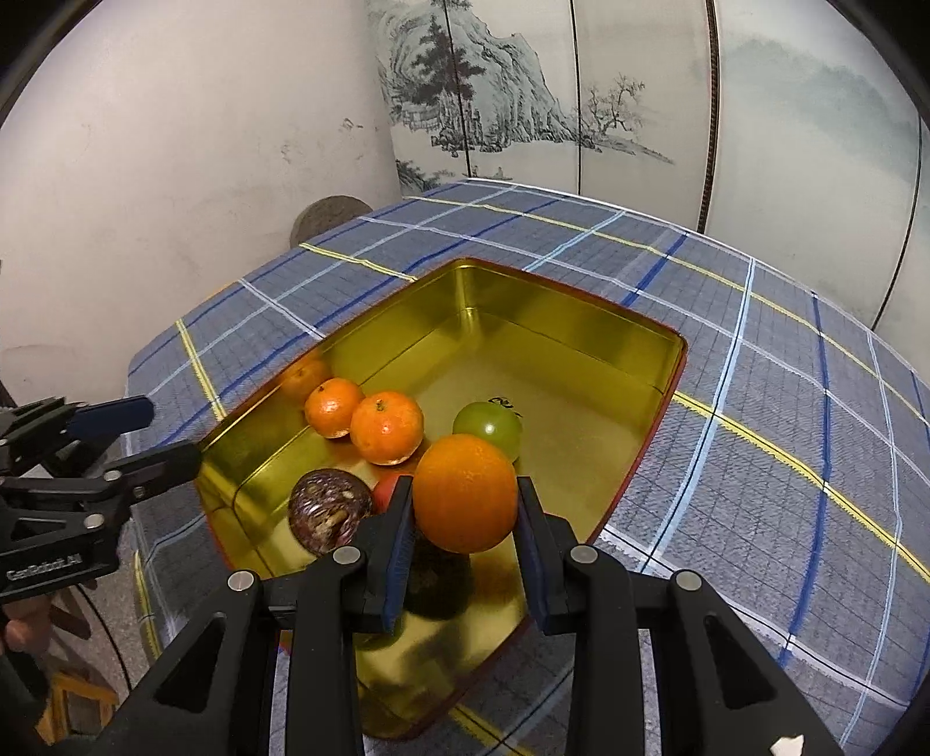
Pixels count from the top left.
<question>I need the width of the orange fruit near (463,478).</question>
<answer>~1.2 inches</answer>
<question>The green tomato near (495,423) is how far from the camera?</question>
<answer>~6.5 inches</answer>
<question>Which is the more faraway one, the orange fruit near (463,478) or the dark fruit near (327,505)?</question>
<answer>The dark fruit</answer>
